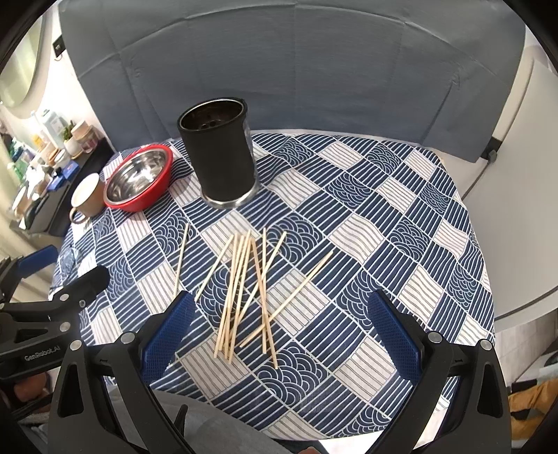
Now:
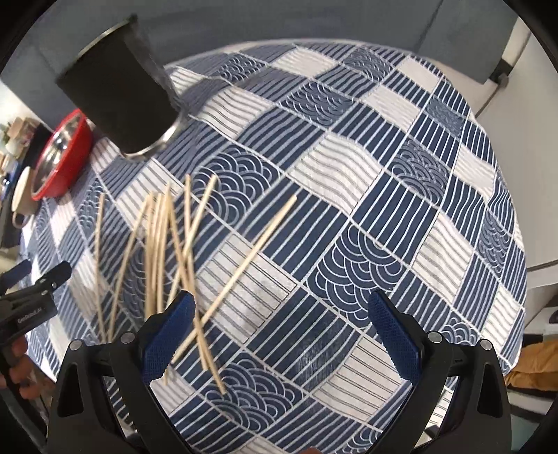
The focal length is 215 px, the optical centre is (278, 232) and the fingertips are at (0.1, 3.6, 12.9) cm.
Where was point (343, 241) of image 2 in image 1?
[358, 278]
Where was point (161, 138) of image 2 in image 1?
[242, 196]
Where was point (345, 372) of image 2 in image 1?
[355, 358]
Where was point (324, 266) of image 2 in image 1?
[346, 291]
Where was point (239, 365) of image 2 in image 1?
[288, 350]
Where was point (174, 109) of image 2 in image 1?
[254, 178]
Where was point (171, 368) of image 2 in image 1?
[235, 353]
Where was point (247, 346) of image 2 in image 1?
[296, 337]
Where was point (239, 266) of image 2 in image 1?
[297, 288]
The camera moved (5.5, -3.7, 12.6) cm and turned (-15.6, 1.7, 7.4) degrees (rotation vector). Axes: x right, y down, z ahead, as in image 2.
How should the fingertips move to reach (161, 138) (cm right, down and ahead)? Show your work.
In image 1: (242, 196)
Lens distortion: too large to triangulate
Estimated depth ≈ 21.5 cm
Right of the camera ≈ -14.2 cm
Down from the camera ≈ -11.5 cm
Offset = (right, down, depth) − fingertips = (-14.2, -11.5, 21.5) − (0.1, 3.6, 12.9) = (-14.3, -15.1, 8.6) cm
If I closed now, would that point be between the fingertips? no
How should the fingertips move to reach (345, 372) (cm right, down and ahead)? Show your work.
In image 1: (355, 358)
Lens distortion: large, but it has little effect on this depth
Without the rotation = (355, 358) rotated by (15.6, -1.7, -7.4) degrees = (351, 279)
Shift in y = 279 − 372 = -93 px
Pixels from centre = 279 − 232 = 47 px
Depth = (focal length × move down − pixels from centre × move ahead) ÷ shift = (215 × (-3.7) − 47 × 12.6) ÷ (-93) = (-795.5 − 592.2) ÷ (-93) = -1387.7 ÷ (-93) = 14.9 cm
Right of the camera ≈ 5.7 cm
Down from the camera ≈ 12.0 cm
Offset = (right, down, depth) − fingertips = (5.7, 12.0, 14.9) − (0.1, 3.6, 12.9) = (5.6, 8.4, 2.0) cm
If I closed now, would that point be between the fingertips? no
